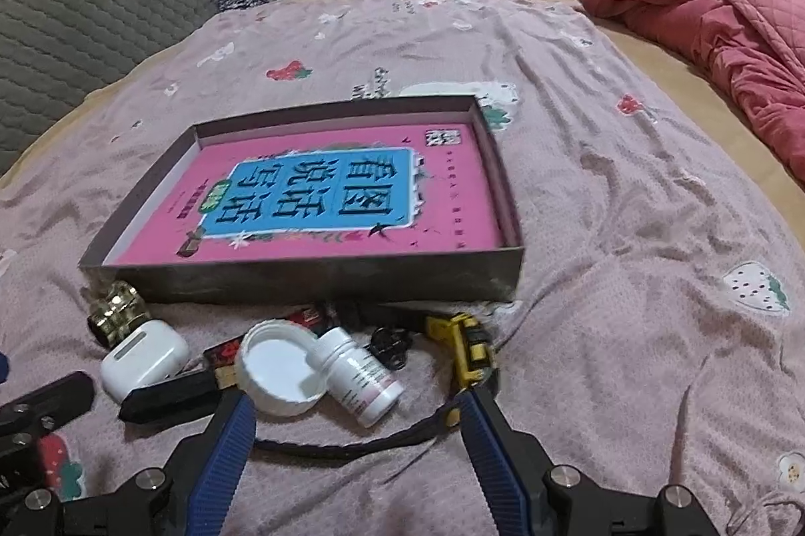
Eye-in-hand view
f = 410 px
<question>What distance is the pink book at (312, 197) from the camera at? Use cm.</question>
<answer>It's about 30.7 cm away.</answer>
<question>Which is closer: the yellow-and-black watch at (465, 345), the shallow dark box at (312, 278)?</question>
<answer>The yellow-and-black watch is the nearer one.</answer>
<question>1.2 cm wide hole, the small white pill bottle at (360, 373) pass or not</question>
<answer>No</answer>
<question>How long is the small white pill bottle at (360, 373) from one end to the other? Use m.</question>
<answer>I'd guess 0.049 m.</answer>
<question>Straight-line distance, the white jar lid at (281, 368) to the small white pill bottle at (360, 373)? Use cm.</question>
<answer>Roughly 4.0 cm in a straight line.</answer>
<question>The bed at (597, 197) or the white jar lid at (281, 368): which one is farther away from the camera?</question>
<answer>The bed is further away.</answer>
